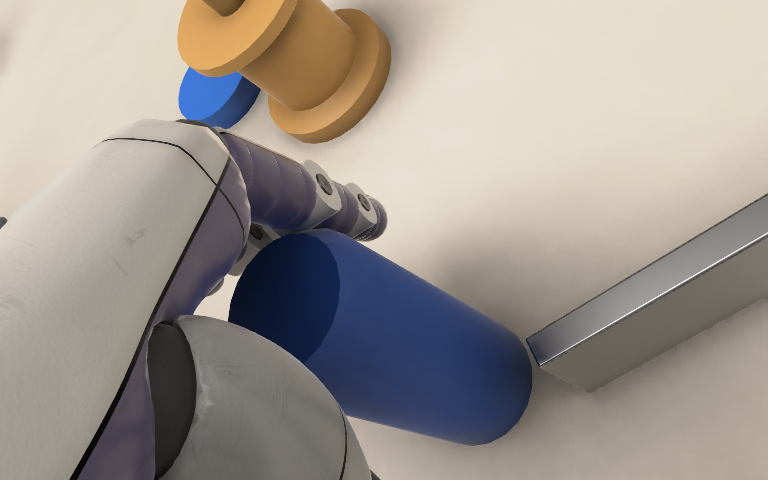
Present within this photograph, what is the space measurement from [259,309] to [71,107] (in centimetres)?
39.2

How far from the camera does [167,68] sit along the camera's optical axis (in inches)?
17.39

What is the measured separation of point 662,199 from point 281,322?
0.442 ft

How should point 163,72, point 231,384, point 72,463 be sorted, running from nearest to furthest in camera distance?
point 72,463, point 231,384, point 163,72

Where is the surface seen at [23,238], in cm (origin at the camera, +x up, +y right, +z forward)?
(0.0, -4.9, 9.7)

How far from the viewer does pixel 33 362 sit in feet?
0.25

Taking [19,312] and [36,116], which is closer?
[19,312]

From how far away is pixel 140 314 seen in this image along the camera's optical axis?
0.309 feet

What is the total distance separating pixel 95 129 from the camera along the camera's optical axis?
0.47 meters

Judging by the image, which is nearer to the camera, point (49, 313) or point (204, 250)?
point (49, 313)

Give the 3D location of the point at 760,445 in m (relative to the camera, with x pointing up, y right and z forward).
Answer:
(-0.056, 0.102, 0.191)

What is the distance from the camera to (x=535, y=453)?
0.23m

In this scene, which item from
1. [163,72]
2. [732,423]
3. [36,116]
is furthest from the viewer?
[36,116]

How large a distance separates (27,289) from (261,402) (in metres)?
0.03

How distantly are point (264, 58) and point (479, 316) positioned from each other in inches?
5.80

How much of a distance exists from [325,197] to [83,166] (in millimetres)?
72

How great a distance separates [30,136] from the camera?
521 mm

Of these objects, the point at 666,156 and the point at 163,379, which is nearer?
the point at 163,379

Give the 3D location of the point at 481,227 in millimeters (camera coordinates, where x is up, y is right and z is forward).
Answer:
(5, 37, 267)

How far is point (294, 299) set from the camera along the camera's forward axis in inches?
6.65

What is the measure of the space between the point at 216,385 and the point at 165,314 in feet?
0.04

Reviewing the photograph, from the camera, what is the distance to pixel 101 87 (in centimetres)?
48.4

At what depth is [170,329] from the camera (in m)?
0.10
